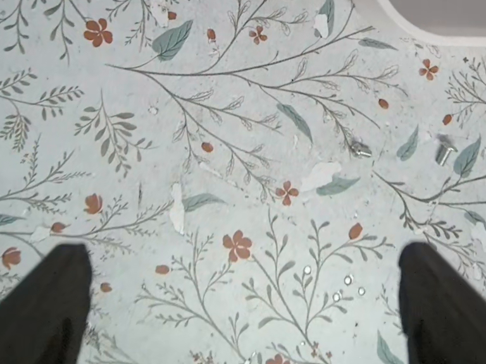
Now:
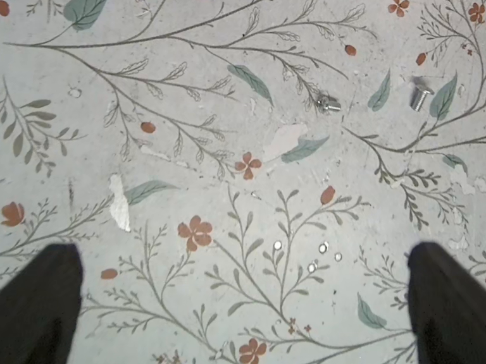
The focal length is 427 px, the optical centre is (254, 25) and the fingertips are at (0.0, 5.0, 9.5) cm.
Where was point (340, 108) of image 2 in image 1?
[371, 154]
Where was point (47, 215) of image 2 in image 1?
[119, 209]
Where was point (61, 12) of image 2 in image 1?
[150, 45]
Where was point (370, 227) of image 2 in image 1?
[392, 268]
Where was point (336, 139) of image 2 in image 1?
[366, 181]
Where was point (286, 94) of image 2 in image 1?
[324, 135]
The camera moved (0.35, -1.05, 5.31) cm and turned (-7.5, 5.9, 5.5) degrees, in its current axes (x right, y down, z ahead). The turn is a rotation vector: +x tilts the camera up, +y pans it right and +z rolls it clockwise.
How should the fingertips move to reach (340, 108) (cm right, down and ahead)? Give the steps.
Same point in image 1: (371, 154)
Lens distortion: small, but non-square pixels can throw off triangulation
Depth ≈ 26.1 cm
Right of the camera ≈ 5.3 cm
Down from the camera ≈ 4.8 cm
Offset = (right, down, depth) − fingertips = (5.3, 4.8, 26.1) − (0.0, 5.0, 9.5) = (5.3, -0.2, 16.6) cm
Between the fingers? no
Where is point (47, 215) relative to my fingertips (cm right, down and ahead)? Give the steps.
Same point in image 1: (119, 209)
Lens distortion: small
Without the rotation = (119, 209) rotated by (7.5, -5.9, -5.5) degrees = (93, 165)
Shift in y = 165 − 215 = -50 px
Pixels from centre = 165 − 25 = 140 px
Depth = (focal length × move down − pixels from centre × move ahead) / shift = (427 × (-1.05) − 140 × 5.31) / (-50) = (-448.35 − 743.4) / (-50) = -1191.75 / (-50) = 23.8 cm
Right of the camera ≈ -11.5 cm
Down from the camera ≈ 9.9 cm
Offset = (right, down, depth) − fingertips = (-11.5, 9.9, 23.8) − (0.0, 5.0, 9.5) = (-11.5, 4.9, 14.3) cm
Between the fingers? no
